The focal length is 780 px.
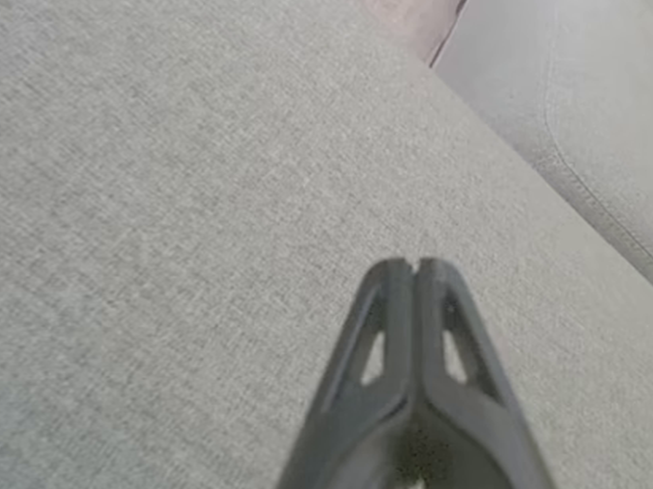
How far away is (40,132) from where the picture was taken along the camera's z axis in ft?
0.643

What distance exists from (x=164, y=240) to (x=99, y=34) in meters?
0.074

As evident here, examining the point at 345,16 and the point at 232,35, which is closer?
the point at 232,35

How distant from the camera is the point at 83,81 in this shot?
216mm

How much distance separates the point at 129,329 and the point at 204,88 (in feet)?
0.325

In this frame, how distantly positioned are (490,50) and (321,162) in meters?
0.744

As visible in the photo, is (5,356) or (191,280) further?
(191,280)

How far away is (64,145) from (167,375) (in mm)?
65

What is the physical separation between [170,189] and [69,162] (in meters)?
0.028

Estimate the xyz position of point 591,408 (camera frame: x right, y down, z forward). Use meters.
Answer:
(0.101, 0.063, 0.289)

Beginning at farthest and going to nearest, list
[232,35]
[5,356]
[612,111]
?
[612,111]
[232,35]
[5,356]

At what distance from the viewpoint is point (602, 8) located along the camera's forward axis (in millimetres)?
1061

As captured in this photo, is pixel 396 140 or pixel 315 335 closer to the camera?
pixel 315 335

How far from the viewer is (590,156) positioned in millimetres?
653

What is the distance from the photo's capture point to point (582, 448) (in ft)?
0.882

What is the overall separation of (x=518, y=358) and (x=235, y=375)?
12.7 centimetres

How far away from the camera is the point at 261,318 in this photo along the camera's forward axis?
206 mm

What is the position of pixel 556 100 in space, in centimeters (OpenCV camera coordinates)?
(21.8, -13.7, 71.3)

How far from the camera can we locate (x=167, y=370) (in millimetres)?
179

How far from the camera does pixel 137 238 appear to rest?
19.5cm

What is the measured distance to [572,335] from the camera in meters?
0.316

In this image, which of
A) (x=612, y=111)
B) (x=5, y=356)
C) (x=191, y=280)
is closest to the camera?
(x=5, y=356)

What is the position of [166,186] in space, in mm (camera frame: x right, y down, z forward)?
(-42, -16, 213)
